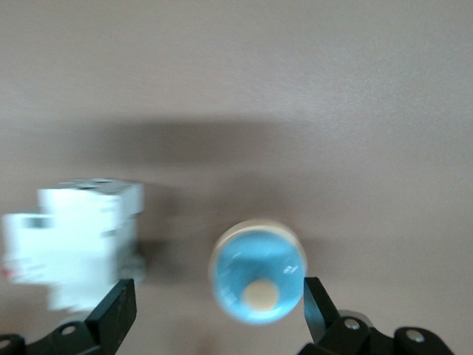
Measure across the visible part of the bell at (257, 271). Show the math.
Actual span: about 6.6 cm
Opposite edges: (257, 219), (257, 324)
Span in the image = 324 - 219 = 105 px
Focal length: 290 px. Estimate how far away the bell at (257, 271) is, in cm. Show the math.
Distance from the camera = focal length * actual span / span in the image = 290 * 6.6 / 105 = 18.2 cm
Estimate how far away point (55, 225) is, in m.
0.17
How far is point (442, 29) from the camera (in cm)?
17.1
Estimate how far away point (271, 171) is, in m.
0.19
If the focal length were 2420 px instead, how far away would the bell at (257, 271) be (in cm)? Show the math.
Distance from the camera = focal length * actual span / span in the image = 2420 * 6.6 / 105 = 152.1 cm
